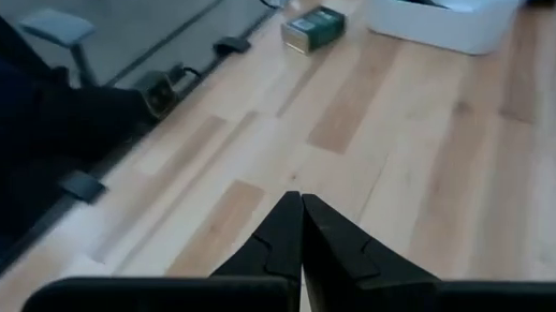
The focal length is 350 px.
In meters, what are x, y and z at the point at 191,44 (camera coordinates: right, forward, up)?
(-0.568, 2.261, 0.733)

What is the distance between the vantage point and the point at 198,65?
1.727 feet

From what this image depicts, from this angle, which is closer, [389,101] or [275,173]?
[275,173]

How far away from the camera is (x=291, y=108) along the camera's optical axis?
431mm

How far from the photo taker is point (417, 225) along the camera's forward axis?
0.31 m

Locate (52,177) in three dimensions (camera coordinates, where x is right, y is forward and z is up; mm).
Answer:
(-446, 675, -42)

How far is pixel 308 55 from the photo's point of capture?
20.02 inches

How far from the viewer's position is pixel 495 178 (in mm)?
331

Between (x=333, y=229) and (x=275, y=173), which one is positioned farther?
(x=275, y=173)

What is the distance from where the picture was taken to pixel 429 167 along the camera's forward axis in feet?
1.14

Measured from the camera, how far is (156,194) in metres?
0.36

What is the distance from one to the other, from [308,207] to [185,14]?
2825 millimetres

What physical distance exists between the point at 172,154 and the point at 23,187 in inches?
18.48

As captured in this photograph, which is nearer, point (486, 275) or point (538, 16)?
point (486, 275)

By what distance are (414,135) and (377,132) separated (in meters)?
0.04

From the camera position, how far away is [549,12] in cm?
51.2

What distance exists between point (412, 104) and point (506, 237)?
17.8cm

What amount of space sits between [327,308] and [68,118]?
0.78m

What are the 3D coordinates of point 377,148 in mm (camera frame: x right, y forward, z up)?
(105, 372, 8)

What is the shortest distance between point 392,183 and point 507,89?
202 mm

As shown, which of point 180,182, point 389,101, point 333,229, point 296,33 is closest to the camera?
point 333,229

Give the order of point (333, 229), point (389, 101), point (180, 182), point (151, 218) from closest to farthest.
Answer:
point (333, 229) → point (151, 218) → point (180, 182) → point (389, 101)

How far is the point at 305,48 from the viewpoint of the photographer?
504 millimetres
